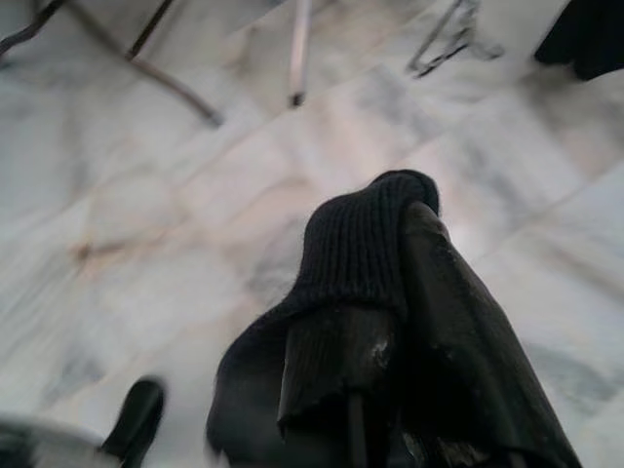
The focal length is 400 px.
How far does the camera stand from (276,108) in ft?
3.025

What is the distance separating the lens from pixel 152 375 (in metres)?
0.687

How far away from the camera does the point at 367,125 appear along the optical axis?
2.963 ft

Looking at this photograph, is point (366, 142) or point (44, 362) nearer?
point (44, 362)

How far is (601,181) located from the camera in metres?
0.861

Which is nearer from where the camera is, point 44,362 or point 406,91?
point 44,362

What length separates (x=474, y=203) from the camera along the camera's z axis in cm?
83.7

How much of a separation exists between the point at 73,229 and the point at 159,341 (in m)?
0.317

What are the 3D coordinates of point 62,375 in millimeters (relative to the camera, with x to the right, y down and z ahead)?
(-438, 258, 689)

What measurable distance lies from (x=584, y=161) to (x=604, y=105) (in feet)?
0.573

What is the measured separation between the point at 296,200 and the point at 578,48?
0.686m

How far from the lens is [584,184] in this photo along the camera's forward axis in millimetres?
858

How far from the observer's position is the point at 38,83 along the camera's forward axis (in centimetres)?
95.1

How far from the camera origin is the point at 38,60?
38.62 inches

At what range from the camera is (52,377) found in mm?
688

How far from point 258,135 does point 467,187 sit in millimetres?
472

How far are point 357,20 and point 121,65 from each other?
24.24 inches

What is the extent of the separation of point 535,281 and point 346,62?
0.661 m

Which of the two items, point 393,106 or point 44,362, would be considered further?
point 393,106

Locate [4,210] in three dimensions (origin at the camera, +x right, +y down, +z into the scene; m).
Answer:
(-0.655, -0.038, 0.836)

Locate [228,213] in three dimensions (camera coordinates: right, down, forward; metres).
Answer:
(-0.175, -0.032, 0.822)
